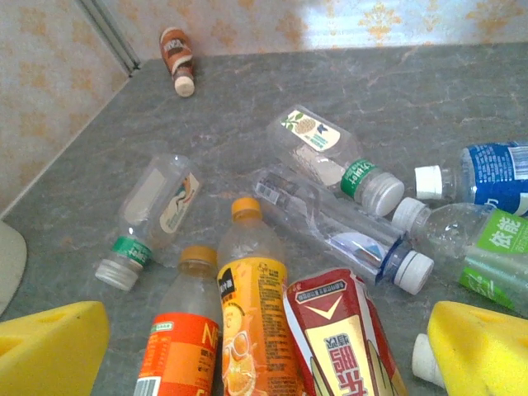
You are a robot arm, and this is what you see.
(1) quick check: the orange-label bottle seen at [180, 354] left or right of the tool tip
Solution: Pretty sure it's left.
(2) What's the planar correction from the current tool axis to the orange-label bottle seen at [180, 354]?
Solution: Go 2.6 inches to the left and 5.7 inches down.
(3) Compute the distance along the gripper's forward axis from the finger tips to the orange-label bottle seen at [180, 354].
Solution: Approx. 3.9 inches.
